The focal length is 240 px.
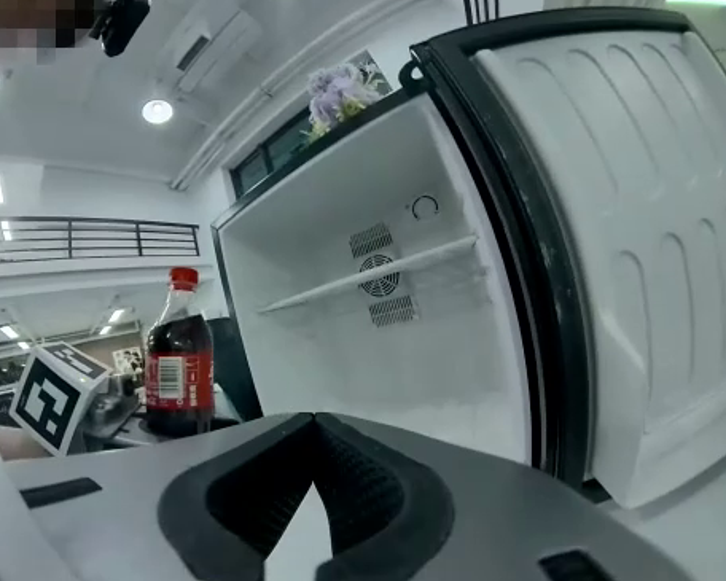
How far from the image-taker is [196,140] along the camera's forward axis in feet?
11.469

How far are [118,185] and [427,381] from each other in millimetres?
5490

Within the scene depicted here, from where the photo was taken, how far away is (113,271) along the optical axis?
2583 millimetres

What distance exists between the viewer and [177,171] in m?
3.830

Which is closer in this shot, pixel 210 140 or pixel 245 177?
pixel 210 140

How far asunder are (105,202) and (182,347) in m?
5.064

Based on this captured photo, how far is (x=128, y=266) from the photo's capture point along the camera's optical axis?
276.4 cm

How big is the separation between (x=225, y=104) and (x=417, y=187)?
15.617 ft

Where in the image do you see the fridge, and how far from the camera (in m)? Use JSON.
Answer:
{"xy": [392, 311], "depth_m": 0.480}

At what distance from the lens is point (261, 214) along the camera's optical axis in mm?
361

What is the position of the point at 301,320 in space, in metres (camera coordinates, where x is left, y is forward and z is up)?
(0.128, 0.493, -0.064)

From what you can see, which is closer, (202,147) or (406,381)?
(406,381)

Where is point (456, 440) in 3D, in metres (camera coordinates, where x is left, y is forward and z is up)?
(-0.194, 0.428, -0.290)

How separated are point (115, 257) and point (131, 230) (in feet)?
2.078

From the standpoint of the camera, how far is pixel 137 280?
9.602ft

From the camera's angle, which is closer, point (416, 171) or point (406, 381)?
point (416, 171)

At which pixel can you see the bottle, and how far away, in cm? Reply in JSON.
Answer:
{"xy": [180, 358], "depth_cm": 16.4}

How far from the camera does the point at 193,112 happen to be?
9.656 feet

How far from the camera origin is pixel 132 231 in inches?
117.16
